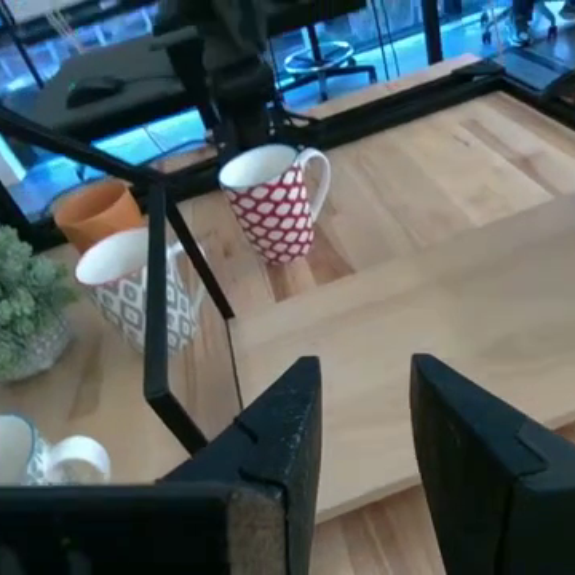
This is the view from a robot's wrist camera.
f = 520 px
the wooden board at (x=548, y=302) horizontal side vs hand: right
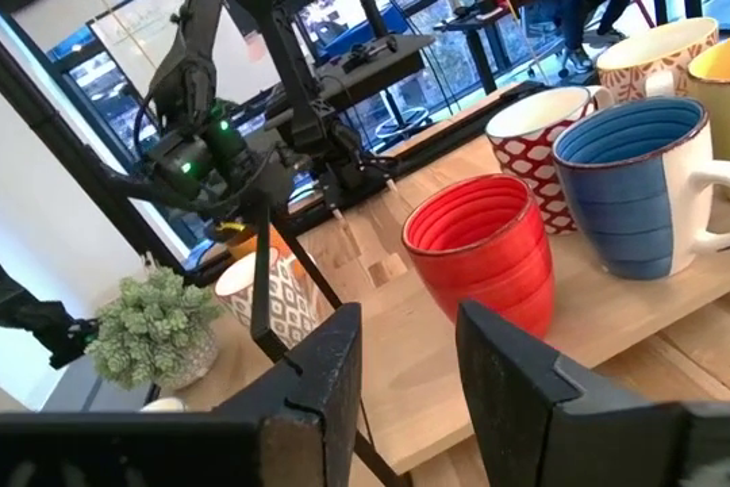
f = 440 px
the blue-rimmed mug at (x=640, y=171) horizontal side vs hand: right
